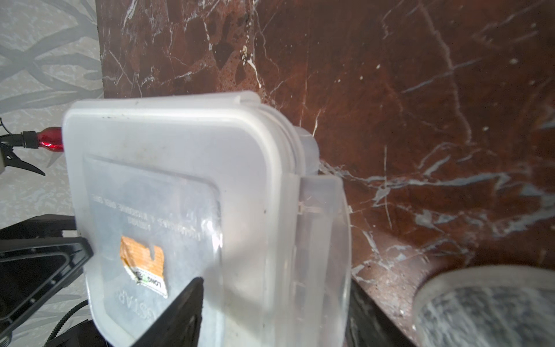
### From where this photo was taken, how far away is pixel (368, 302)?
~75 millimetres

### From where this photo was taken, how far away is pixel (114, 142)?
~122 millimetres

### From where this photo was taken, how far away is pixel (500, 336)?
~77 millimetres

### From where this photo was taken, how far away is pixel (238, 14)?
~169 millimetres

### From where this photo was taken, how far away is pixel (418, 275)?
~108 millimetres

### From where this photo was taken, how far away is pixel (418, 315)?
~103 millimetres

